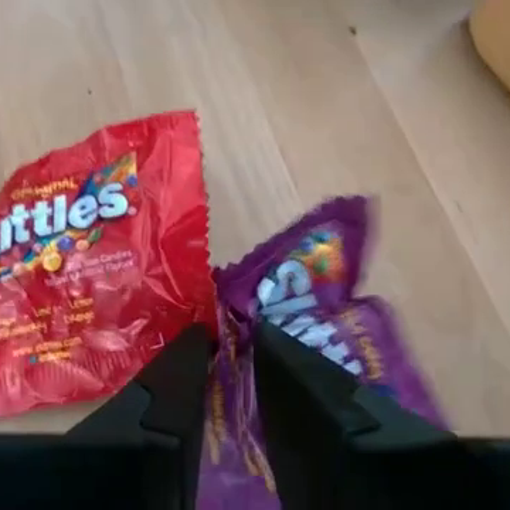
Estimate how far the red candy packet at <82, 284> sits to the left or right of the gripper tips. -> I'd say 3.6 centimeters left.
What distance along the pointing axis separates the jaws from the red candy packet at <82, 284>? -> Looks like 0.5 centimeters.
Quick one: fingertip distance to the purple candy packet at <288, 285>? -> 1.8 centimeters.
